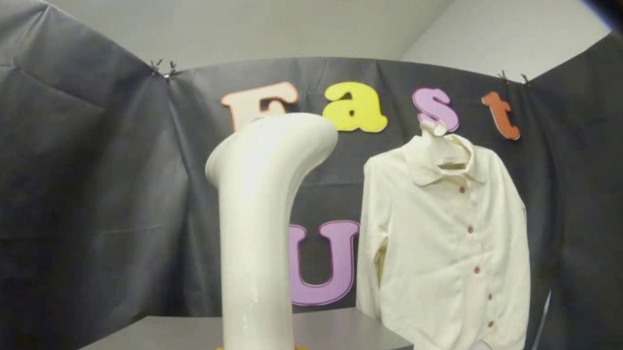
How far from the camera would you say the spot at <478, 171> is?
Approx. 62.9 cm
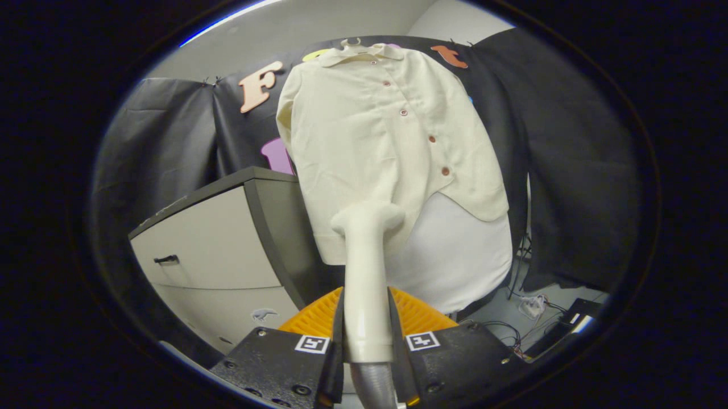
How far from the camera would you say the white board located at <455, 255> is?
Approx. 33.7 cm
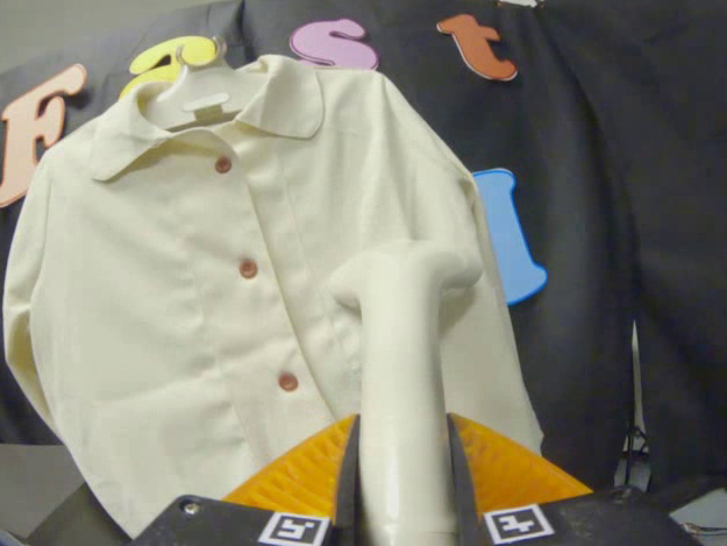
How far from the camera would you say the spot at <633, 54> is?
Approx. 66.0 cm
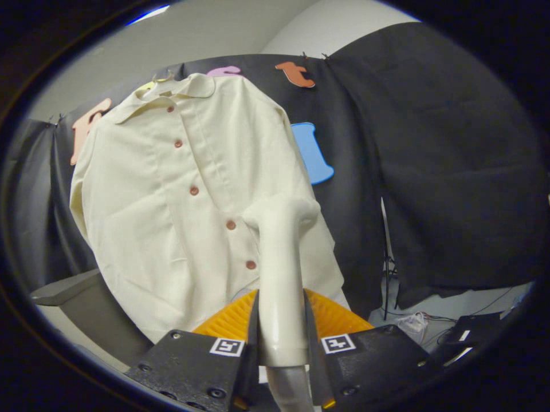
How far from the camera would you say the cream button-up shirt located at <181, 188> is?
Approx. 27.2 cm
